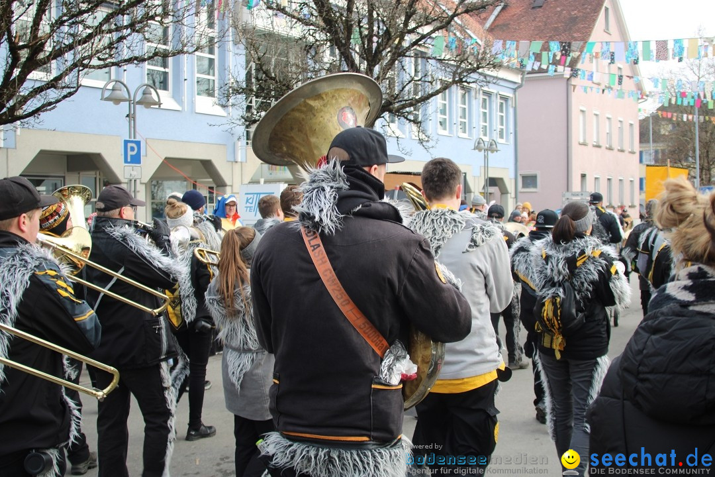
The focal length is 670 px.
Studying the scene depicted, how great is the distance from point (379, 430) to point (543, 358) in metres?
2.47

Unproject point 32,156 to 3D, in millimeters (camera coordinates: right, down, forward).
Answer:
(-6395, -1620, 13141)

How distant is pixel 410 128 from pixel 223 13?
11352 millimetres

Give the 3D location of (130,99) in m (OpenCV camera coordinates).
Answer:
(-4.13, -2.52, 12.13)

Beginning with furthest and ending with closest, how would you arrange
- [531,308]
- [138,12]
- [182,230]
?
1. [138,12]
2. [182,230]
3. [531,308]

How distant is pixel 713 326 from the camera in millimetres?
1832

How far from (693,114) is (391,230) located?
38.3 metres

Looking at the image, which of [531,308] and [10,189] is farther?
[531,308]

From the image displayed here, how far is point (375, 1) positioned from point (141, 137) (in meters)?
6.11

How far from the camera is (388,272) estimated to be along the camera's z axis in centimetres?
230

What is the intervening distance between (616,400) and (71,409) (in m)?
2.32

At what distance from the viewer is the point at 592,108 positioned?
117 ft

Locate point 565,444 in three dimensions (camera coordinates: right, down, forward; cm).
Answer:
(137, 135, 441)

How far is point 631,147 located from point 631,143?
0.27m

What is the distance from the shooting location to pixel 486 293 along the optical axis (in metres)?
3.73

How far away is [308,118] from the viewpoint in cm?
351

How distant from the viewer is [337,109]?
355cm

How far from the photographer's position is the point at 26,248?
9.57 feet

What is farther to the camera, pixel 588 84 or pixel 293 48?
pixel 588 84

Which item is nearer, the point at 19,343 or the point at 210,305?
the point at 19,343

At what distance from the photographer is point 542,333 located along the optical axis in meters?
4.41

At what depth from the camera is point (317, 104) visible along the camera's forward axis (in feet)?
11.5

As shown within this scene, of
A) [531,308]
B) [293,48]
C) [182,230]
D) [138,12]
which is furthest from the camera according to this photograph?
[293,48]
